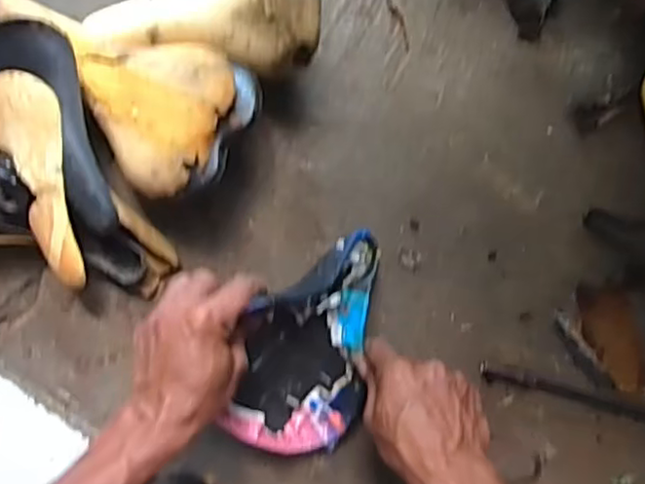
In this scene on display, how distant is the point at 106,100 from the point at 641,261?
49.2 centimetres

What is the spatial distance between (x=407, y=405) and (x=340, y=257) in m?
0.151

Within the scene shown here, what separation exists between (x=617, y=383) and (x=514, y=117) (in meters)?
0.265

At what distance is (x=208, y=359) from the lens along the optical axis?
0.465 meters

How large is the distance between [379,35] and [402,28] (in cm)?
2.3

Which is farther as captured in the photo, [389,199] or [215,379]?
[389,199]

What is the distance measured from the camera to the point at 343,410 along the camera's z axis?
0.591 m

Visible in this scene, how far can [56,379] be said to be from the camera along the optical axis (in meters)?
0.625

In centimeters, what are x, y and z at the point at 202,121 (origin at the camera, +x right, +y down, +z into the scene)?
(-9.8, -9.7, 52.9)

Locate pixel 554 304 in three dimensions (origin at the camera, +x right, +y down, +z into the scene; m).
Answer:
(0.216, 0.059, 0.598)

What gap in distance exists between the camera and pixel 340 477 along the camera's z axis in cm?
60.9

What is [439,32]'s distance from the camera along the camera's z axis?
0.615m

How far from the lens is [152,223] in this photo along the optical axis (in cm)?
61.2

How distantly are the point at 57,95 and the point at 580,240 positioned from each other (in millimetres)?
476

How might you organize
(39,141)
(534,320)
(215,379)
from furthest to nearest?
(534,320) → (39,141) → (215,379)

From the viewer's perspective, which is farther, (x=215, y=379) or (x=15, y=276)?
(x=15, y=276)

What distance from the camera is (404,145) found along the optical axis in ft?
2.017

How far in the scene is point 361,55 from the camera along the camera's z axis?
2.022ft

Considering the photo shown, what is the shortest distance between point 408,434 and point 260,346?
0.165 meters

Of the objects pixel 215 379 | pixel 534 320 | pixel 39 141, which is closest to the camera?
pixel 215 379

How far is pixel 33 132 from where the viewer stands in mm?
539

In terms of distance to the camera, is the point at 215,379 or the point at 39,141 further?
the point at 39,141

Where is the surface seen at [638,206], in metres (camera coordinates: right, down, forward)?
(0.291, -0.031, 0.598)
